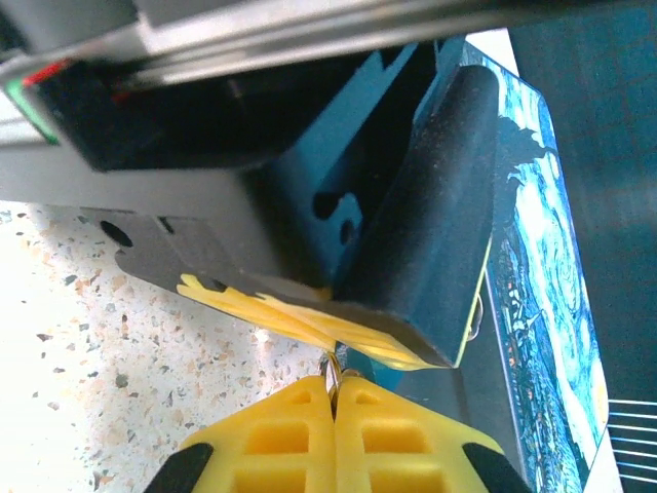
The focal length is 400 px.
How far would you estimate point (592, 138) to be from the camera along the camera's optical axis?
46.4 cm

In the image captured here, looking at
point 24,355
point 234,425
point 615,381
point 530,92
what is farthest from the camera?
point 615,381

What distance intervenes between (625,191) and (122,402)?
540mm

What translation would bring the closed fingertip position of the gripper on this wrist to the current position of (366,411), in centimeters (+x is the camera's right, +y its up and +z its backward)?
(0.5, 0.5, 1.9)

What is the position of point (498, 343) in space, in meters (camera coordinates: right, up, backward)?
(0.050, -0.028, -0.120)

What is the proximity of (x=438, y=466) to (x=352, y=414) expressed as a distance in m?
0.019

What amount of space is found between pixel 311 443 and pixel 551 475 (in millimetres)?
115

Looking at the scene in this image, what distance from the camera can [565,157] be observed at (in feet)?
1.595

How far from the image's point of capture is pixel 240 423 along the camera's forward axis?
0.070 meters

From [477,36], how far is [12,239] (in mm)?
420

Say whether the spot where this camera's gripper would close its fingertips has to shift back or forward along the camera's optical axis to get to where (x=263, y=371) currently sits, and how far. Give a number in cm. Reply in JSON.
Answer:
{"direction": "forward", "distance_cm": 5.2}

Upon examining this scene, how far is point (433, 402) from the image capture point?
138 mm

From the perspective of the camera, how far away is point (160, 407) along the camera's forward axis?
0.383 ft

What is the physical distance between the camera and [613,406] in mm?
522

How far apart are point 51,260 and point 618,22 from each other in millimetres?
557

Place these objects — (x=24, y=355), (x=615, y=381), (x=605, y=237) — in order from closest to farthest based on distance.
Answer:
(x=24, y=355) → (x=605, y=237) → (x=615, y=381)

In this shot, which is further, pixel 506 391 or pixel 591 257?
pixel 591 257

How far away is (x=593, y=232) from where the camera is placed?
488 millimetres

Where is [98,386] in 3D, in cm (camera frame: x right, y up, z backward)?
(-6.2, -3.6, -10.6)

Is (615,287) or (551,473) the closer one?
(551,473)

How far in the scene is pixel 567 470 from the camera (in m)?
0.146

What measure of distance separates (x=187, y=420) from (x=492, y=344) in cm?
9.5

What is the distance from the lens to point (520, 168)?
157 millimetres

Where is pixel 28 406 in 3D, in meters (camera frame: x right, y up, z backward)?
(-0.072, -0.037, -0.095)

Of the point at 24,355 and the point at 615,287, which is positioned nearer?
the point at 24,355

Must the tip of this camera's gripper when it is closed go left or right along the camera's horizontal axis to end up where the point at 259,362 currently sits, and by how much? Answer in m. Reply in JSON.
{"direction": "left", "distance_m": 0.027}

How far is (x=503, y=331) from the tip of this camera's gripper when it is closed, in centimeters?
6.0
